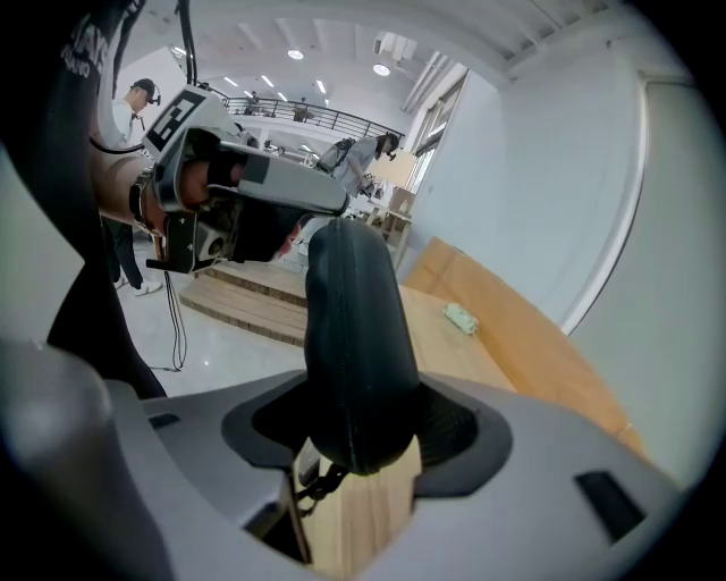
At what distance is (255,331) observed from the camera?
42.40 inches

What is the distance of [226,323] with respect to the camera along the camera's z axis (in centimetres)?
101.8

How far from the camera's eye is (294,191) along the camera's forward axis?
0.101 m

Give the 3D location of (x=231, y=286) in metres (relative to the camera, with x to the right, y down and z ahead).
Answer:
(-1.072, 0.000, 1.203)

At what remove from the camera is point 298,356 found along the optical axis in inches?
42.66

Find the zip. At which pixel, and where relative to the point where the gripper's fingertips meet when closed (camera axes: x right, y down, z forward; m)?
(346,380), offset (-0.001, -0.006, -0.027)

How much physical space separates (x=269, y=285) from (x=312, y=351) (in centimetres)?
139.1

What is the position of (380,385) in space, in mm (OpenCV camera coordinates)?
(9, 50, 80)

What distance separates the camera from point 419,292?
2.799 ft

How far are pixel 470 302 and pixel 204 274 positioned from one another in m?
1.973

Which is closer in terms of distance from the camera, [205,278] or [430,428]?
[430,428]

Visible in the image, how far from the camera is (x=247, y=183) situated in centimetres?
8.8

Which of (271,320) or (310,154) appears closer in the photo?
(271,320)

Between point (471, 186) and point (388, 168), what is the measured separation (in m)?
1.968

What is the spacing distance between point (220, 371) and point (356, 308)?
115.2 centimetres

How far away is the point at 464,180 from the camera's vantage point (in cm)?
123.5

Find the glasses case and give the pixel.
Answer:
(353, 308)

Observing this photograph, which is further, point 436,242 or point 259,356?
point 436,242

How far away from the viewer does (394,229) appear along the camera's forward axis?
2.248m
